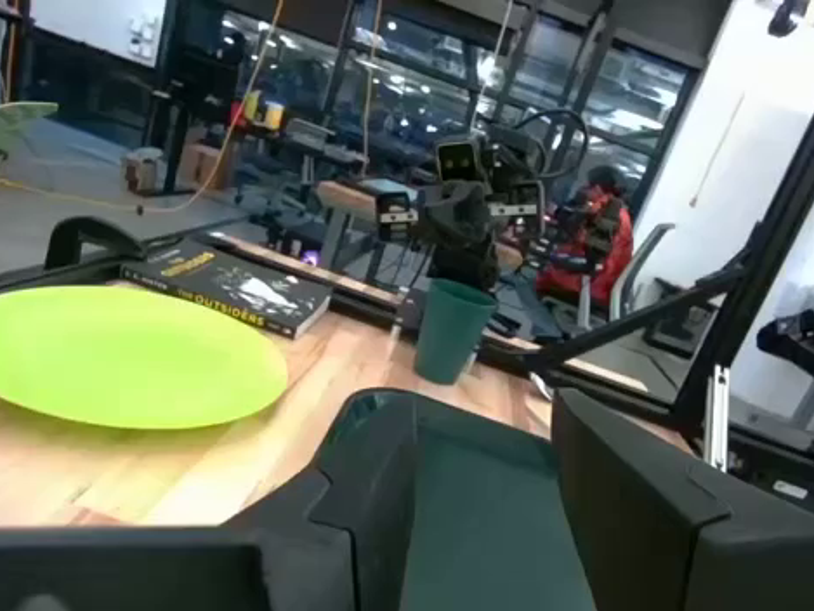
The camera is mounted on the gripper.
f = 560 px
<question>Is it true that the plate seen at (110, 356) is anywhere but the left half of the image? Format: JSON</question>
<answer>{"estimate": "no"}</answer>
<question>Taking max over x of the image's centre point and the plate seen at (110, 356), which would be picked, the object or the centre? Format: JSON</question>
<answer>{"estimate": "the centre"}</answer>
